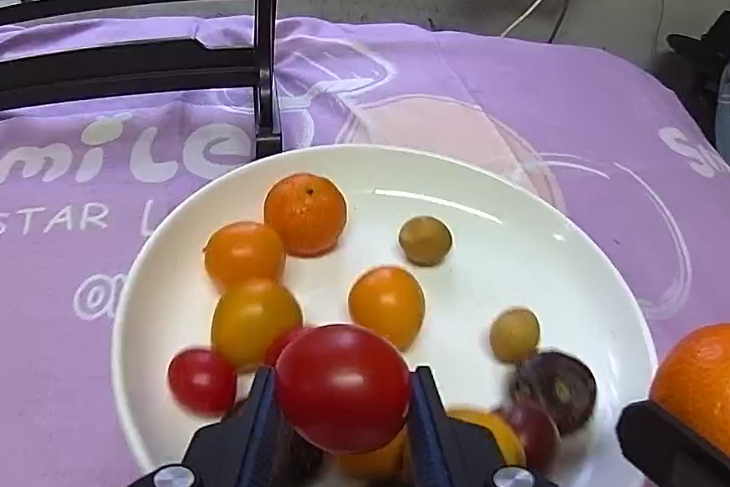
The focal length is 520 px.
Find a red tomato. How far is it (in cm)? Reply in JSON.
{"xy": [343, 400], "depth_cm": 10.3}
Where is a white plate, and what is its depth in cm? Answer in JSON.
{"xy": [566, 242], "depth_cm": 27.9}
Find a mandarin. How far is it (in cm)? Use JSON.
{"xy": [724, 408], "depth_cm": 9.1}
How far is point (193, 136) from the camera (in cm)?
34.5
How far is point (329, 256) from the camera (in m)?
0.283
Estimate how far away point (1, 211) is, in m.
0.277
